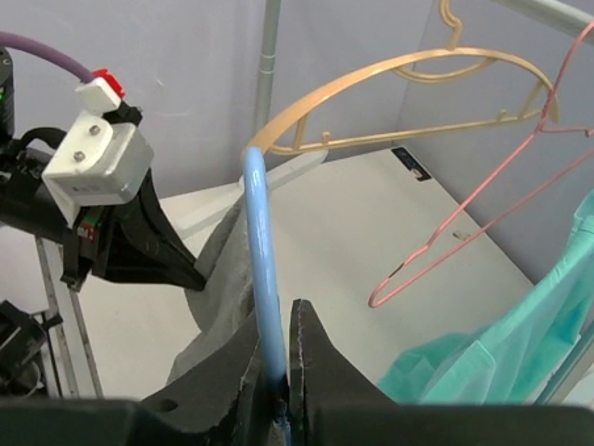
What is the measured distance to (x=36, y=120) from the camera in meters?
0.76

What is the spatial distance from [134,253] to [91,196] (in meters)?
0.09

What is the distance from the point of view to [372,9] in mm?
887

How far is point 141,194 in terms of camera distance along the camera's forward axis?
352 mm

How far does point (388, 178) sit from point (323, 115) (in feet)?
0.58

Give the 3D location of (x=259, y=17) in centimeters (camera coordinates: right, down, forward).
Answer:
(-5.7, -31.5, 80.9)

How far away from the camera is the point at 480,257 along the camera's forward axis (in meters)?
0.90

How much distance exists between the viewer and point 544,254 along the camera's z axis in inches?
33.32

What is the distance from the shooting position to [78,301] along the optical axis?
2.466 ft

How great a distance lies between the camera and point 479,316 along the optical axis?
2.642ft

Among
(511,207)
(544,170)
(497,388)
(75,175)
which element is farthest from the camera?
(511,207)

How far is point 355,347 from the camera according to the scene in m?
0.74

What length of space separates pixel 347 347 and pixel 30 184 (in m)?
0.52

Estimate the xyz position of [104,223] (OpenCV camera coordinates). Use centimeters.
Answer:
(-12.2, 0.0, 32.8)

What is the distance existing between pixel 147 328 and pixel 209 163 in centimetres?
35.0

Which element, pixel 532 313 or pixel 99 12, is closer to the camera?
pixel 532 313

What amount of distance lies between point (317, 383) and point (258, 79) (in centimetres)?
74.5

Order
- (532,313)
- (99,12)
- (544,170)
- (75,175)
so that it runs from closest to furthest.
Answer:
(75,175)
(532,313)
(99,12)
(544,170)

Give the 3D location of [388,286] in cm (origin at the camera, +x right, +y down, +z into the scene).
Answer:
(14.9, 10.3, 83.1)

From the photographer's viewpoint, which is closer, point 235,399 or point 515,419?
point 515,419

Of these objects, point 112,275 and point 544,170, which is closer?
point 112,275

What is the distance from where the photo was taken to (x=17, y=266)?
2.553ft

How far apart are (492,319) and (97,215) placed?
668 millimetres
